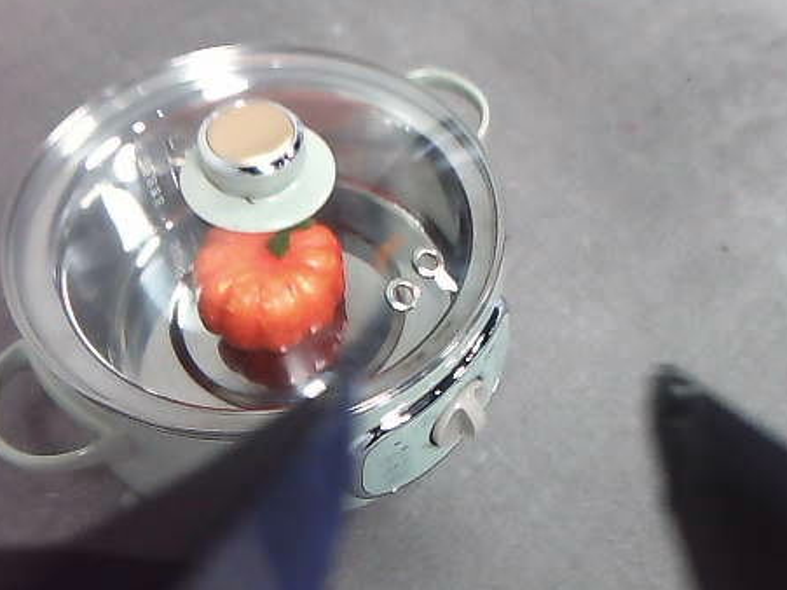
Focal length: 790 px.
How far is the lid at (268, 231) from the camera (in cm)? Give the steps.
True size ≈ 24.2 cm
Opposite edges: (3, 282), (494, 189)
Apparent size = √((494 - 3)² + (282 - 189)²) = 500 px
Depth = focal length × true size / apparent size = 790 × 24.2 / 500 = 38.2 cm
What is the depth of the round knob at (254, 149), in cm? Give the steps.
True size ≈ 4.6 cm
Opposite edges: (198, 149), (302, 149)
Apparent size = 302 - 198 = 104 px
Depth = focal length × true size / apparent size = 790 × 4.6 / 104 = 34.9 cm
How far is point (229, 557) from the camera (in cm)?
8.5
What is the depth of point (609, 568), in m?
0.450
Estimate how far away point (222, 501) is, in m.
0.088
